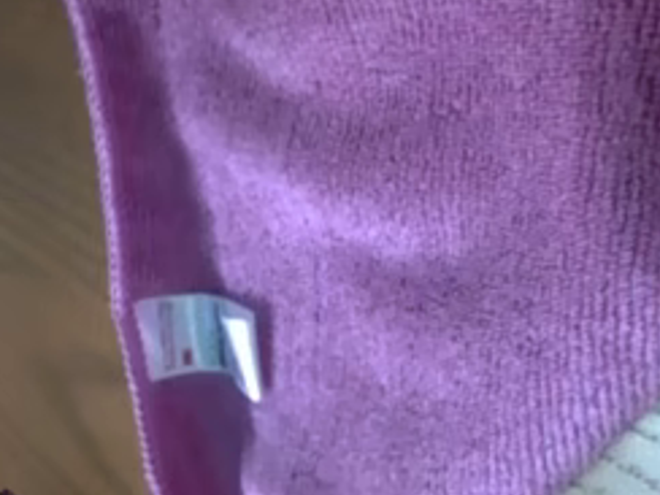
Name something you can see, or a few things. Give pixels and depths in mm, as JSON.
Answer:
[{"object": "small white tag", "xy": [193, 344], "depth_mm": 213}]

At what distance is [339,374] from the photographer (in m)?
0.184

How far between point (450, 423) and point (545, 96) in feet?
0.201

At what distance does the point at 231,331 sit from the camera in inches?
8.31

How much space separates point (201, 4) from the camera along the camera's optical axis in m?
0.192

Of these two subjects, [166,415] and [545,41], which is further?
[166,415]

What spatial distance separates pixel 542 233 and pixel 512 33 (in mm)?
31

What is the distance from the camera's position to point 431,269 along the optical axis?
0.155m

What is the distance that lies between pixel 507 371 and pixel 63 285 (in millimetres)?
178

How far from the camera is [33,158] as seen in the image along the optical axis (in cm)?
27.2

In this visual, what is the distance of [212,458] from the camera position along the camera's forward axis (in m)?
0.216

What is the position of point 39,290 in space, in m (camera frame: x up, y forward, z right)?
(-0.014, 0.295, -0.091)

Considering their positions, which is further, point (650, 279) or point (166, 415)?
point (166, 415)

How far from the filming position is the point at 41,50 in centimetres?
25.3

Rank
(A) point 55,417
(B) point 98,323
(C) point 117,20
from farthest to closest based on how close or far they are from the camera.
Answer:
(A) point 55,417 → (B) point 98,323 → (C) point 117,20

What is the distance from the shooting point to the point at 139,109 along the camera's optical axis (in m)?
0.205

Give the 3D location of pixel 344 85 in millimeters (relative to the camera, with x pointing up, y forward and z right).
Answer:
(30, 164, 3)

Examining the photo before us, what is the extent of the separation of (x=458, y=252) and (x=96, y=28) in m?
0.100
